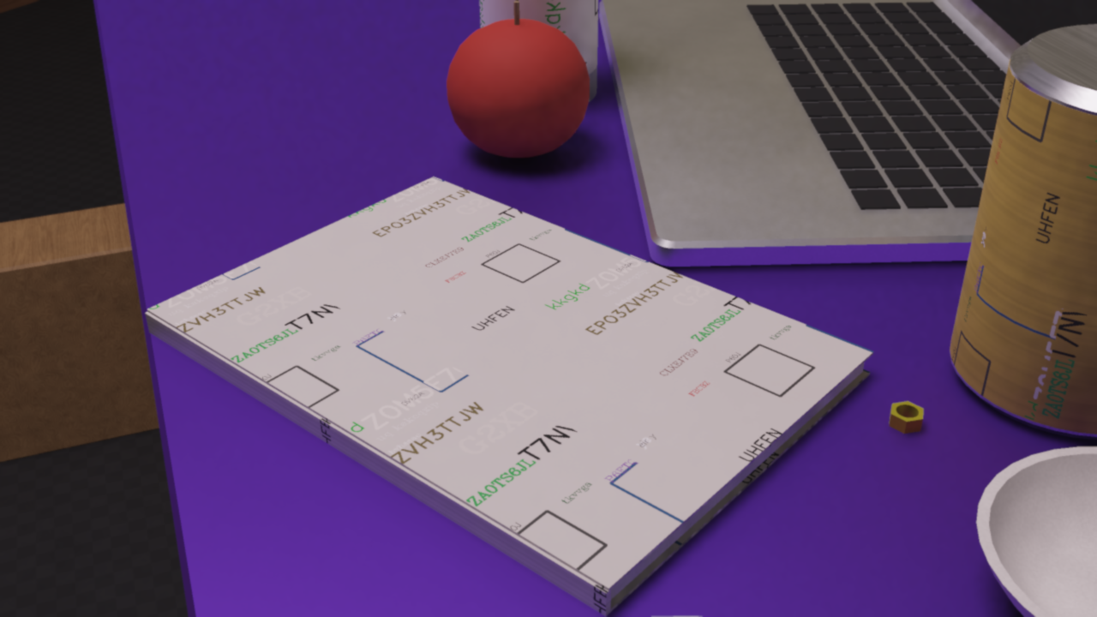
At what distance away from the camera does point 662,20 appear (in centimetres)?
67.4

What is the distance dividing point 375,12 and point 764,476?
47.5 centimetres

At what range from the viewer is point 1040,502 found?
1.054ft

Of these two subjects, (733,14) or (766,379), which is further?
(733,14)

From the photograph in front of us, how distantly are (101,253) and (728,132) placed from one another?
52.97 inches

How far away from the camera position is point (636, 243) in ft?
1.55

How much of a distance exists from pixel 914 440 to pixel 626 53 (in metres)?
0.33

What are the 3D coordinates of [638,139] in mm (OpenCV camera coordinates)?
(41, -77, 531)

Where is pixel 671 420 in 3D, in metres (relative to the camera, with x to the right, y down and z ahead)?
(0.038, 0.034, 0.359)

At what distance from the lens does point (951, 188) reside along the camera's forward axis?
0.48 meters

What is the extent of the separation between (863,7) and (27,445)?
1.51 metres

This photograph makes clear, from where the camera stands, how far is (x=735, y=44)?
638 mm

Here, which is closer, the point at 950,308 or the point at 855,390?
the point at 855,390

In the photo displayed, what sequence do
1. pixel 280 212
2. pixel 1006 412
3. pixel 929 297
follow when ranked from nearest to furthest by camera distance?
pixel 1006 412 → pixel 929 297 → pixel 280 212

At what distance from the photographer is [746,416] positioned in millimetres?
360

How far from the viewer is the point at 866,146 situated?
0.52 meters

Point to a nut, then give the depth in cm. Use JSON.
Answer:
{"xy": [906, 417], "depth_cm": 36.6}

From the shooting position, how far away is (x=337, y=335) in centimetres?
40.0
